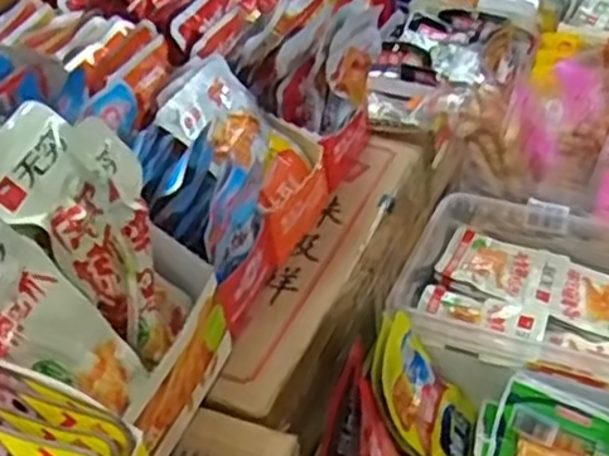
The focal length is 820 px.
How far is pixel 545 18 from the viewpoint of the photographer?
931mm

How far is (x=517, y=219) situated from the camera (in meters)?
0.698

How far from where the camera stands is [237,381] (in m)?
0.484

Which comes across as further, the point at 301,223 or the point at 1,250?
the point at 301,223

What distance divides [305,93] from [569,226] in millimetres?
256

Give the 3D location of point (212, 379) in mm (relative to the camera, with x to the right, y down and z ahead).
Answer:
(-54, 89, 483)

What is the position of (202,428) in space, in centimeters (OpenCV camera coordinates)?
(-5.7, 11.3, 46.5)

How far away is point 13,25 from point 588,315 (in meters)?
0.489

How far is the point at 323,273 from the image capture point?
55.5 cm

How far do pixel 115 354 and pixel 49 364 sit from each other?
0.117 feet

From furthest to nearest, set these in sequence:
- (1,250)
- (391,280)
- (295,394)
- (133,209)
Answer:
(391,280) > (295,394) > (133,209) > (1,250)

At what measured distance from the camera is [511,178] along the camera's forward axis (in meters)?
0.726

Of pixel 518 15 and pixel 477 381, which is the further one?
pixel 518 15

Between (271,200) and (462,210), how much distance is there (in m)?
0.227

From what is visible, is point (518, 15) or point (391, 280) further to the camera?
point (518, 15)

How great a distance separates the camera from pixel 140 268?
0.421 meters

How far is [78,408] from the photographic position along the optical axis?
292 mm

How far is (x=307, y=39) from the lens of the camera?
1.944 feet

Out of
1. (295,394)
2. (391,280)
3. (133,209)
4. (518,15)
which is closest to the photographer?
(133,209)

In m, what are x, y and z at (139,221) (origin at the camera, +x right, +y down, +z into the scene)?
(-0.083, -0.003, 0.418)

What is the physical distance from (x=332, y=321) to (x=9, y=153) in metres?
0.236

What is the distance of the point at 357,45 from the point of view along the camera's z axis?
593 mm

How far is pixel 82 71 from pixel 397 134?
24.6 cm
